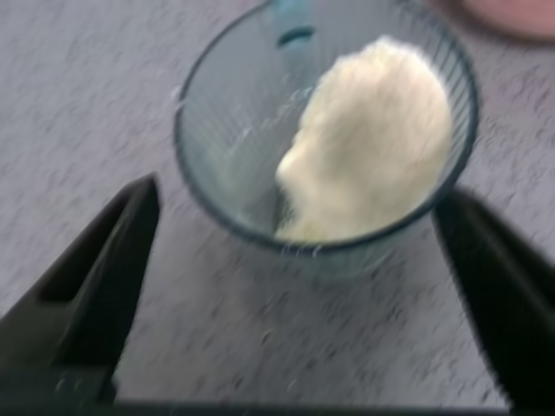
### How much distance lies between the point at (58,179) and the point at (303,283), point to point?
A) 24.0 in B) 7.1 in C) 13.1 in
B

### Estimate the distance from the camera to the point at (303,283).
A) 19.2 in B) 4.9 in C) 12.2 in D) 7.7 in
D

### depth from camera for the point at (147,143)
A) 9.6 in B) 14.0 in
A

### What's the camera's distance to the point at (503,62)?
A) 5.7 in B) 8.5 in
B

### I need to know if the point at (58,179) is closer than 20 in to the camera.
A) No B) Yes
B

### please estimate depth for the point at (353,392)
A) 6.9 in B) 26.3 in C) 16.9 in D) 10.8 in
A

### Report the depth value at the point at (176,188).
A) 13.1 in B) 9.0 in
B

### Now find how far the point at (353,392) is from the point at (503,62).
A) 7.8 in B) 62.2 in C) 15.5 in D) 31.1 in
A

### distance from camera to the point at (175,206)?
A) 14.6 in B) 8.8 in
B

